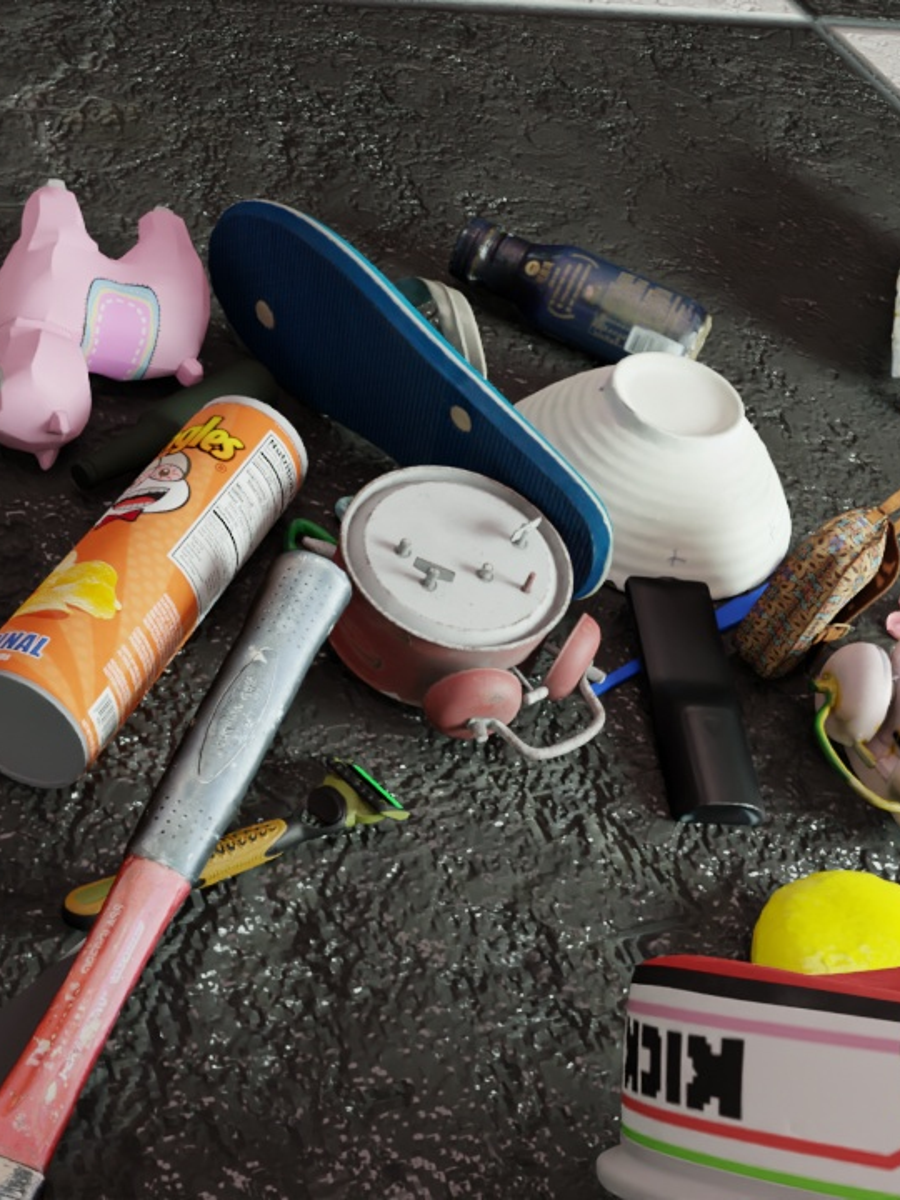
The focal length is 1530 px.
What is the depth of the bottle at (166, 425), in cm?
77.3
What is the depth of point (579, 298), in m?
0.90
